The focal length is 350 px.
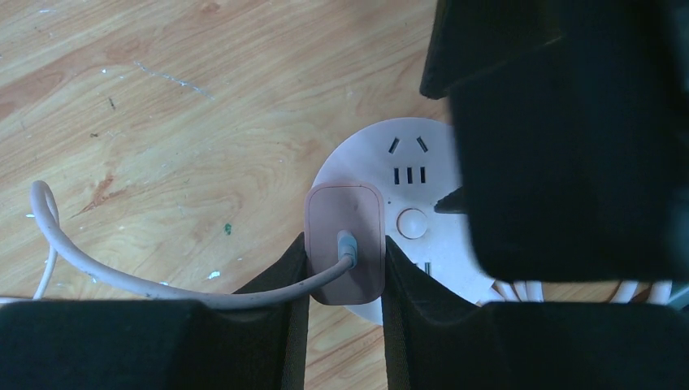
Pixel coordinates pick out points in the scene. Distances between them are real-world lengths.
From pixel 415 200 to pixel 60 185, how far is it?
18.0 cm

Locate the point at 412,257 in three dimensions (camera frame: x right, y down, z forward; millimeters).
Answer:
(29, 28, 165)

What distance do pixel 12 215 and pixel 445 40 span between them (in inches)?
8.68

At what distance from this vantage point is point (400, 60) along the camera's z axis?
0.194m

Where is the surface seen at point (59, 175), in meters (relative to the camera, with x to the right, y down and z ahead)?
(-0.149, -0.012, 0.178)

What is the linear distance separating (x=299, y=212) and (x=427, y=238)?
6.9 centimetres

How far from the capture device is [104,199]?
18.0cm

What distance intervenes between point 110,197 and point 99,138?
0.101 feet

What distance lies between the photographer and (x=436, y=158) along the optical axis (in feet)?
0.546

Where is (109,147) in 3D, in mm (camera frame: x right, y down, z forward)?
(-125, -27, 180)

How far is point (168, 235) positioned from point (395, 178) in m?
0.121

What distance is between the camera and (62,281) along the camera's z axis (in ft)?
0.585

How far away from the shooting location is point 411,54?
195mm

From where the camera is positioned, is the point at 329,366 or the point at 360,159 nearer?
the point at 360,159

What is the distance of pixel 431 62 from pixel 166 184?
0.472ft

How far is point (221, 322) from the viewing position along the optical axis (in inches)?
1.68

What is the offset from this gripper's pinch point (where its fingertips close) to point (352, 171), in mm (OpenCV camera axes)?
(1, -31, 14)

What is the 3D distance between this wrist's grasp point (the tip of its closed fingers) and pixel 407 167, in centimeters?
4.6

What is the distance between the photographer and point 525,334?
32mm

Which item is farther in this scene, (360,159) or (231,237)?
(231,237)

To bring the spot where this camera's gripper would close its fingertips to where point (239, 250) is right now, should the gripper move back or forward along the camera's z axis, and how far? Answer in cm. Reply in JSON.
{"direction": "forward", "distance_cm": 3.7}

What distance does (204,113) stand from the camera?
18.4 cm

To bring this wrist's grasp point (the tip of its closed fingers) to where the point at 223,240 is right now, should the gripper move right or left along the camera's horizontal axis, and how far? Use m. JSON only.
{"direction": "left", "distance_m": 0.067}

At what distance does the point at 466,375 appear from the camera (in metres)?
0.042

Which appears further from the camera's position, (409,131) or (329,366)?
(329,366)
